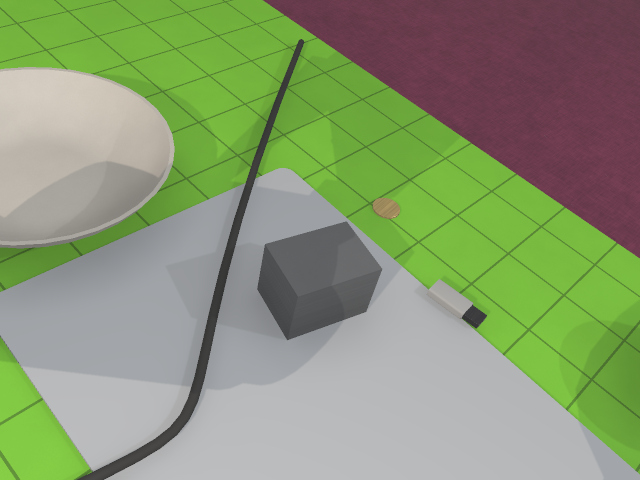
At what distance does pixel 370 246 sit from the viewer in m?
0.47

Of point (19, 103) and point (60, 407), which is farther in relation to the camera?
point (19, 103)

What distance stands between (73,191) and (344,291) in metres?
0.21

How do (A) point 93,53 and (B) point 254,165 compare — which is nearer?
(B) point 254,165

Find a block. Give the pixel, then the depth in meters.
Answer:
[317, 279], 0.381 meters

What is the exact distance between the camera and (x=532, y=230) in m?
0.52

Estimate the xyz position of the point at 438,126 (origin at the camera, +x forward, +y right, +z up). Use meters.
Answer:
(0.596, 0.109, 0.104)

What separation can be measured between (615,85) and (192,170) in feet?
6.34

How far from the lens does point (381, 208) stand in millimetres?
501

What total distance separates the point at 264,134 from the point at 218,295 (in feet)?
0.56

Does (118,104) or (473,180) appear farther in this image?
(473,180)

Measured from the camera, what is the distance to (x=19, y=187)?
1.464ft

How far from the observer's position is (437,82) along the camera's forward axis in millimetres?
1885

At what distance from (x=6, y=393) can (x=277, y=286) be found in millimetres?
159

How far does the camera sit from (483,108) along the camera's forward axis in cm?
183.3

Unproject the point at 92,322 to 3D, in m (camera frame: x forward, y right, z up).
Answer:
(0.385, -0.135, -0.049)

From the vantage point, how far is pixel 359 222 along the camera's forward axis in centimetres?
48.9

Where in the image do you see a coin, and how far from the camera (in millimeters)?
(386, 208), 502 millimeters

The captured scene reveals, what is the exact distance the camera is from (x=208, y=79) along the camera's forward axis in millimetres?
581
